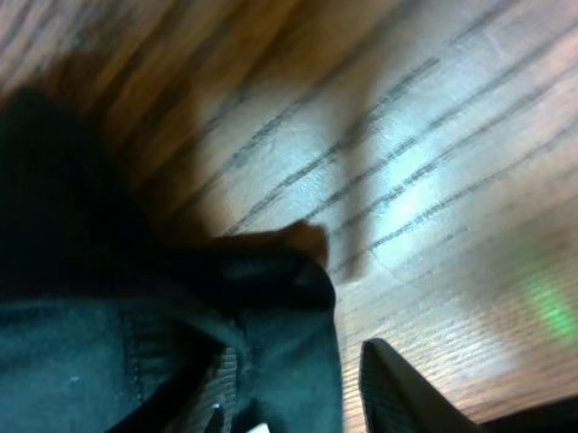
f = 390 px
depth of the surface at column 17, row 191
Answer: 7.7 centimeters
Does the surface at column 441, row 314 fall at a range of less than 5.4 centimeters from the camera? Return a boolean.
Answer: False
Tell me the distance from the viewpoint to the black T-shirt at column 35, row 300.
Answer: 8.5 centimeters
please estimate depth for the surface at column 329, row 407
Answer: 12.3 centimeters
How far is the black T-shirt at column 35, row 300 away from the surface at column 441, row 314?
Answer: 10.6 centimeters
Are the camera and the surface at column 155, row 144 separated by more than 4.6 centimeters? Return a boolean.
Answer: True
